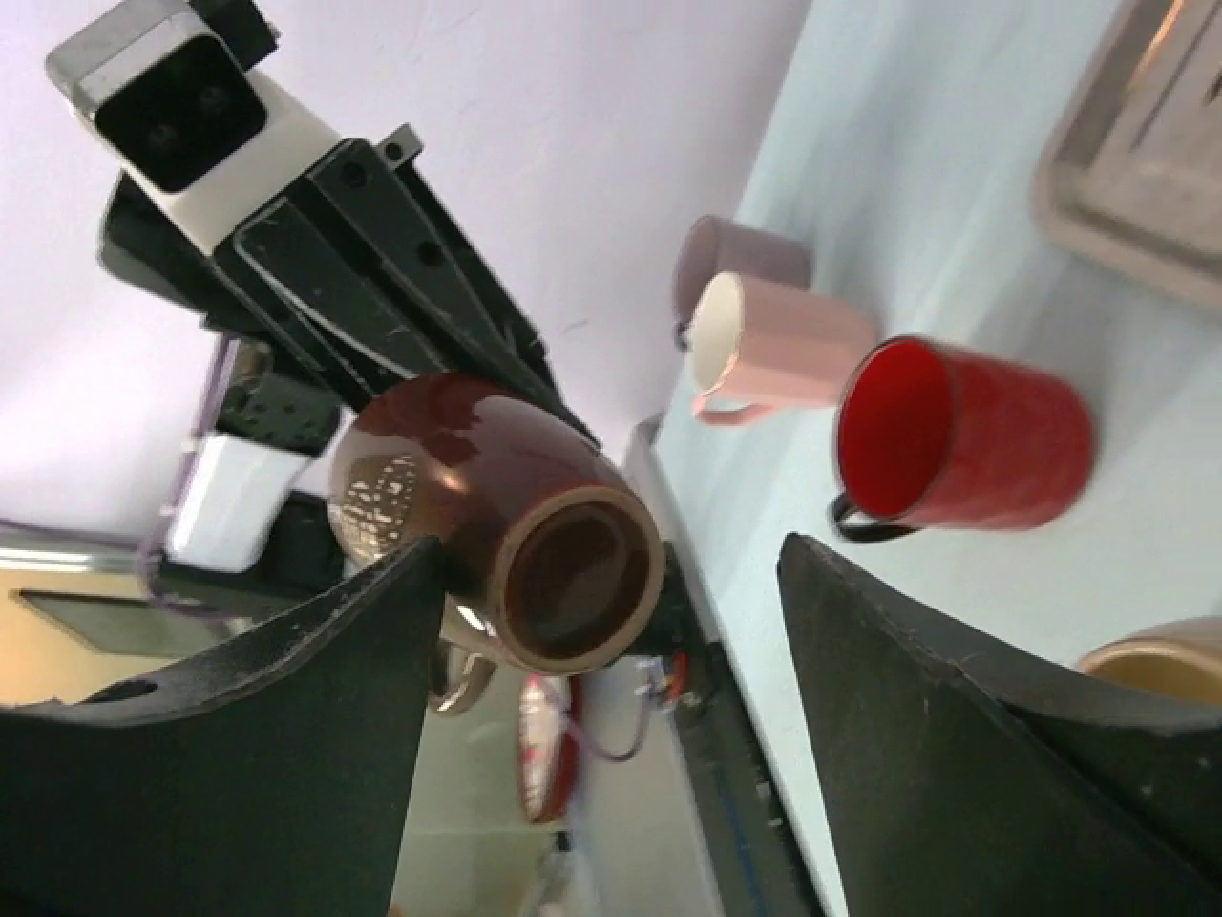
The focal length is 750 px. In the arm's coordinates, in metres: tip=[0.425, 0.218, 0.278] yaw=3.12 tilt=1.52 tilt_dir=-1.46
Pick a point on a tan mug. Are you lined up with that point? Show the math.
Tan mug: pixel (1173, 660)
Spot straight below the gripper: (613, 548)
Offset right in the image ≈ -0.012 m (as if seen from straight overhead; perspective puts the point's pixel right of the landing spot)
Offset up in the image ≈ -0.003 m
Image right, in the arm's axes = (cos(yaw), sin(yaw)) = (cos(3.12), sin(3.12)) = (-1.000, 0.022)
Image up, in the arm's axes = (-sin(yaw), cos(yaw)) = (-0.022, -1.000)
Move = offset right × image right + offset up × image up = -0.012 × (-1.000, 0.022) + (-0.003) × (-0.022, -1.000) = (0.012, 0.003) m
Goal = tip + move = (0.425, 0.218) + (0.012, 0.003) = (0.437, 0.221) m
Distance to move = √(0.012² + 0.003²) = 0.012 m
Lined up (within 0.02 m)? 0.012 < 0.02, so yes
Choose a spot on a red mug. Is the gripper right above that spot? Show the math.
Red mug: pixel (957, 438)
Spot straight below the gripper: (613, 548)
Offset right in the image ≈ -0.067 m (as if seen from straight overhead; perspective puts the point's pixel right of the landing spot)
Offset up in the image ≈ 0.106 m
Image right, in the arm's axes = (cos(yaw), sin(yaw)) = (cos(3.12), sin(3.12)) = (-1.000, 0.022)
Image up, in the arm's axes = (-sin(yaw), cos(yaw)) = (-0.022, -1.000)
Move = offset right × image right + offset up × image up = -0.067 × (-1.000, 0.022) + 0.106 × (-0.022, -1.000) = (0.065, -0.107) m
Goal = tip + move = (0.425, 0.218) + (0.065, -0.107) = (0.490, 0.111) m
Distance to move = √(0.065² + (-0.107)²) = 0.125 m
Lined up (within 0.02 m)? 0.125 ≥ 0.02, so no
